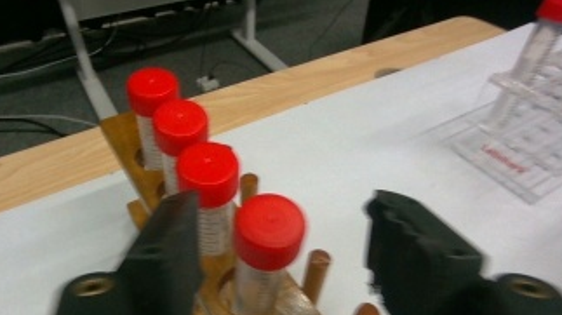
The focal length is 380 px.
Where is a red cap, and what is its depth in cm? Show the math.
Pixel: (270, 218)
Edge pixels: (261, 268), (275, 195)
Span in pixels = sqrt((275 - 261)**2 + (268 - 195)**2) = 74 px
Actual span ~ 2.2 cm
Depth = focal length * actual span / span in pixels = 380 * 2.2 / 74 = 11.3 cm
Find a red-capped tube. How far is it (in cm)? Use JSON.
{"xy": [152, 84], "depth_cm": 15.5}
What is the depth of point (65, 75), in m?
1.606
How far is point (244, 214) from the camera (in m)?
0.107
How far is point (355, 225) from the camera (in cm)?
27.7
